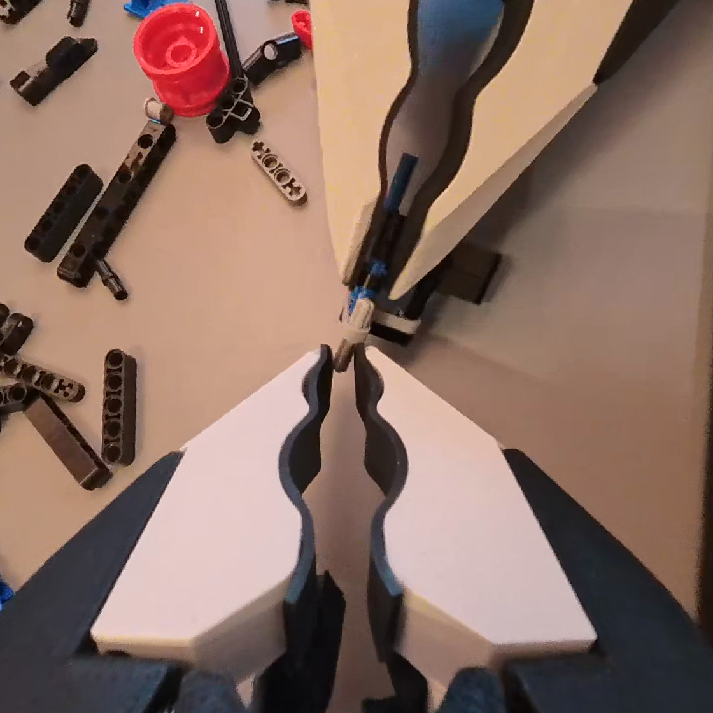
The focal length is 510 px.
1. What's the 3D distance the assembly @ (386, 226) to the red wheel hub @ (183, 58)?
~127 mm
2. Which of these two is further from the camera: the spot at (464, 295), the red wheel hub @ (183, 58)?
the red wheel hub @ (183, 58)
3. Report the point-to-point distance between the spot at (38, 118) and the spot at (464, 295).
~187 mm
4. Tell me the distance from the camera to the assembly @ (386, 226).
~136 mm
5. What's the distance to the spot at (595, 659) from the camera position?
~59 mm
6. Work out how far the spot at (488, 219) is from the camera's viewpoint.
~183 mm
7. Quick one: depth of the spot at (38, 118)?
~216 mm
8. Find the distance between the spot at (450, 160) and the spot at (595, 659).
~107 mm
